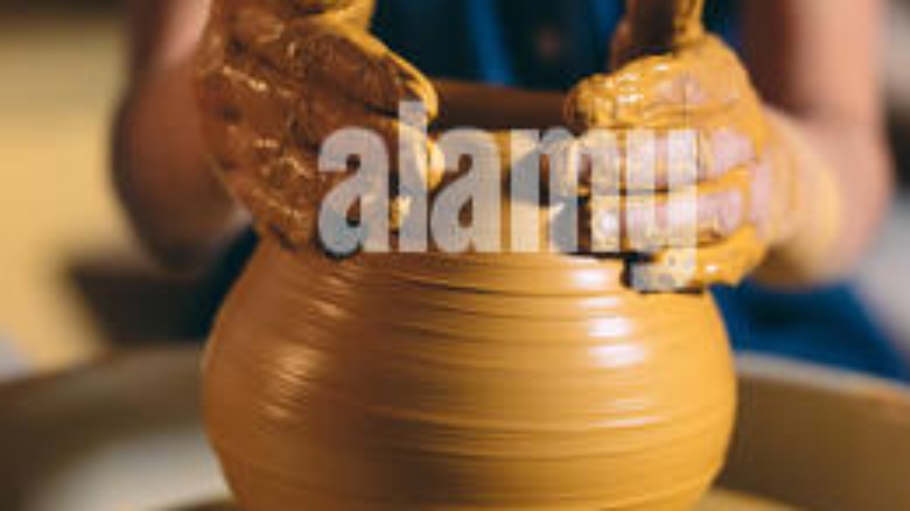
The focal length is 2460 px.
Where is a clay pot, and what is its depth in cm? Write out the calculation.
Location: (463, 446)
Edges: (204, 418), (715, 460)
Span in pixels = sqrt((715 - 204)**2 + (460 - 418)**2) = 513 px
Physical span ~ 16.0 cm
Distance from the camera = focal length * physical span / span in pixels = 2460 * 16.0 / 513 = 76.7 cm
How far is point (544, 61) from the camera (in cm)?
118.3
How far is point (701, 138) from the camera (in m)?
0.769
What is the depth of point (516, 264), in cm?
76.4
